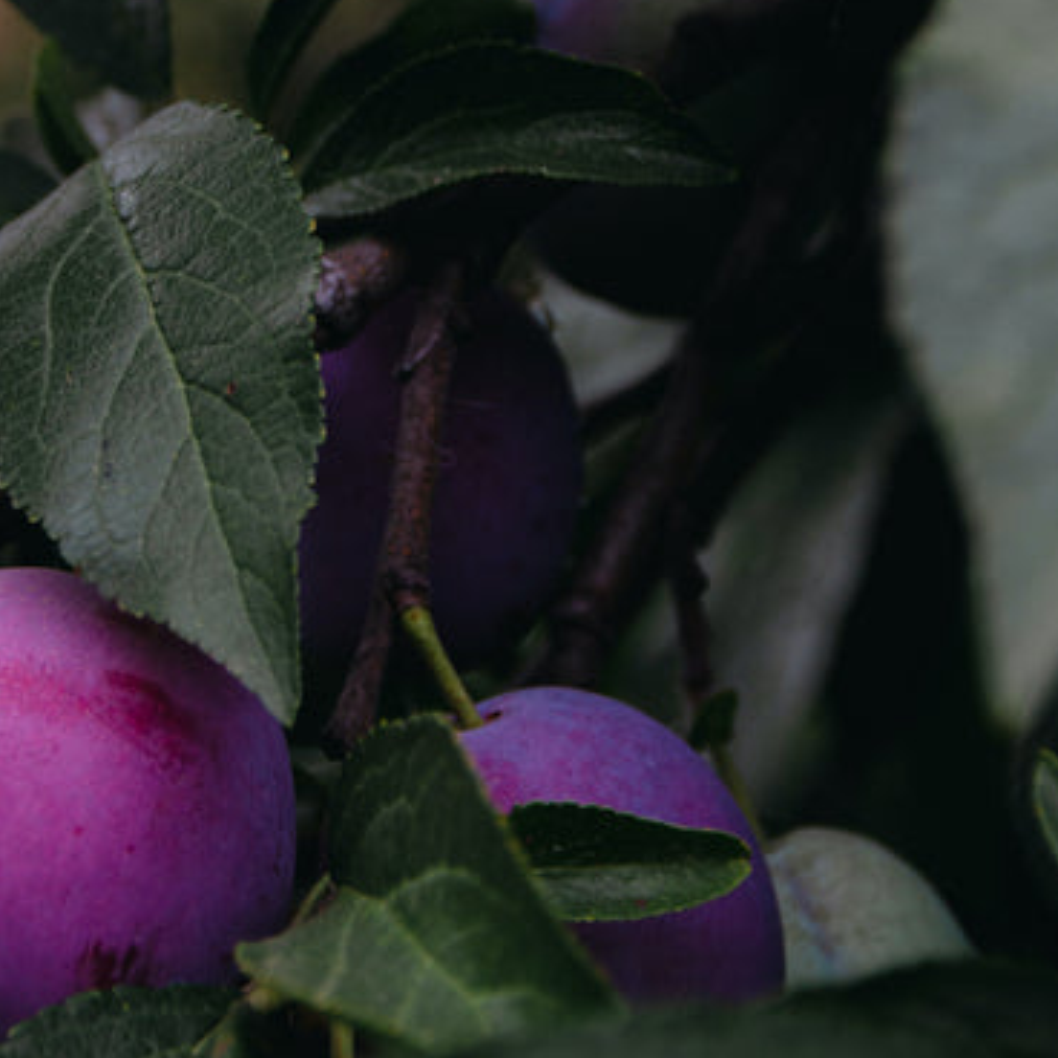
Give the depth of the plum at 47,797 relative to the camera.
I'd estimate 218 mm.

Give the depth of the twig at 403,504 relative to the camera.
I'd estimate 241 mm.

